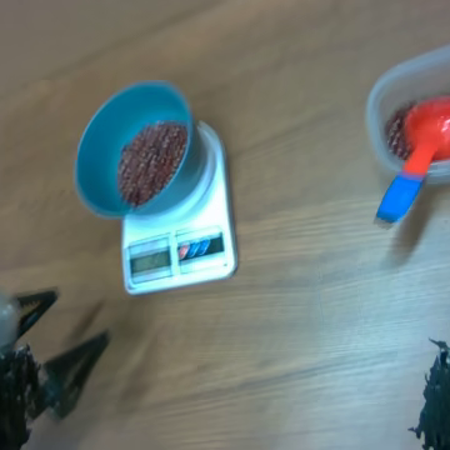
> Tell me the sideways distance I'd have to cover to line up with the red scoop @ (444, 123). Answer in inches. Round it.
Right by 8 in.
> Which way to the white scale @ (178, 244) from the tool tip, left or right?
Left.
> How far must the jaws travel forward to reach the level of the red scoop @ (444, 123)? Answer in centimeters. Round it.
31 cm.
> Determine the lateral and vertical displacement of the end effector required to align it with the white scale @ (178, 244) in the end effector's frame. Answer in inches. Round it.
Left by 3 in, down by 6 in.
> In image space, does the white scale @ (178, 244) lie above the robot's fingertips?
Yes.
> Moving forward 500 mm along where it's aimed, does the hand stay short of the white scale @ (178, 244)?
No.
